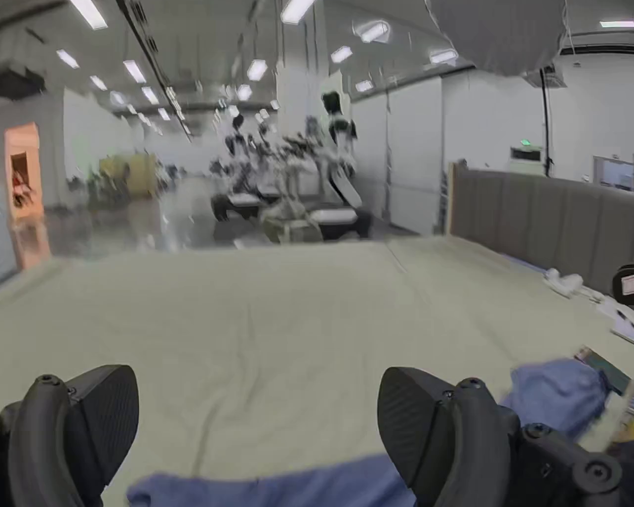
Q: Camera distance of the spot at pixel 433,51? Write numbers in words.
A: seven hundred thirty centimetres
Q: Work out how far the spot at pixel 135,301 is from the camera's viewpoint. Write numbers in words.
A: sixty centimetres
Q: Depth of the spot at pixel 148,18 from the viewer? Write numbers in words.
A: four hundred sixty-one centimetres
